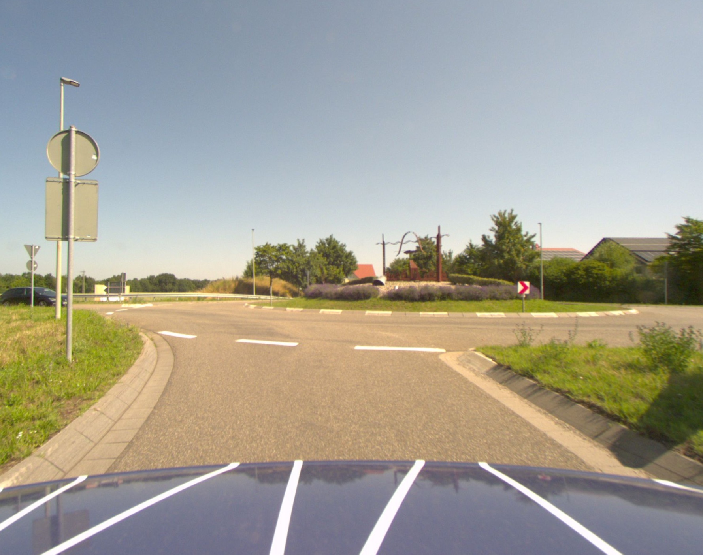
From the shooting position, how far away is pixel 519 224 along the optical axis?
148 feet

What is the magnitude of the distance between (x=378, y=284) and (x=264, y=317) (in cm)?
960

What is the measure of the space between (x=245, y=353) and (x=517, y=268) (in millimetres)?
45152

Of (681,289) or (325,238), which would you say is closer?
(681,289)

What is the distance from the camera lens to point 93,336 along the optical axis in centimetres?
812

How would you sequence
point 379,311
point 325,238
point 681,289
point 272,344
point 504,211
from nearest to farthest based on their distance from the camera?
point 272,344 < point 379,311 < point 681,289 < point 504,211 < point 325,238

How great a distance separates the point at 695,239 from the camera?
36.4 m

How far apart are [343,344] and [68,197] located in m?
6.12

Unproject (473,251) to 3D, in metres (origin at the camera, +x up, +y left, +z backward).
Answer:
(3.44, -15.50, -50.42)

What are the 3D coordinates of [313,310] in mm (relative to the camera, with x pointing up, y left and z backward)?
(-1707, 2121, -18493)

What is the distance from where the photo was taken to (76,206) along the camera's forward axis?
5048 millimetres

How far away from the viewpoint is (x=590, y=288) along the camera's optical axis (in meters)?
41.6

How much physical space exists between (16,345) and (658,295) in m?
47.4

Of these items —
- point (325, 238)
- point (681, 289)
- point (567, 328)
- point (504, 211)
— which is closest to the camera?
point (567, 328)

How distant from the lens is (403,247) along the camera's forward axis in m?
25.4

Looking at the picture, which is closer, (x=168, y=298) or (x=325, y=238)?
(x=168, y=298)

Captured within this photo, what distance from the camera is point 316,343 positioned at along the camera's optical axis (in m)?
8.58

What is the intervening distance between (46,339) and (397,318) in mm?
11067

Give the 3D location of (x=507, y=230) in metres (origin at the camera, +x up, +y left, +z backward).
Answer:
(5.51, -17.80, -45.58)

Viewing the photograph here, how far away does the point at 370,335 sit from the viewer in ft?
32.8

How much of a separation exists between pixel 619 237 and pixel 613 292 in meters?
17.1

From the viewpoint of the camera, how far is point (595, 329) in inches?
483

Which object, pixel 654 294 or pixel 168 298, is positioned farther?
pixel 654 294
